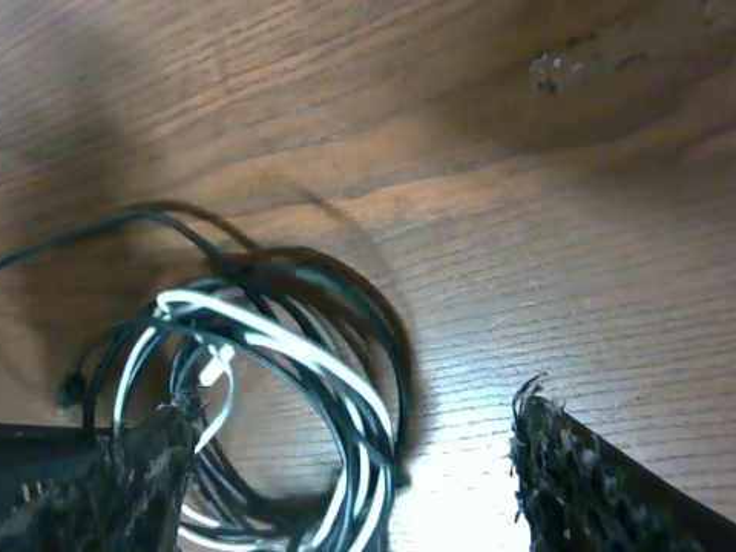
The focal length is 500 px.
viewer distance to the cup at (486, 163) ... Can't see any cup.
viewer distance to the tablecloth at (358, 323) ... Not visible.
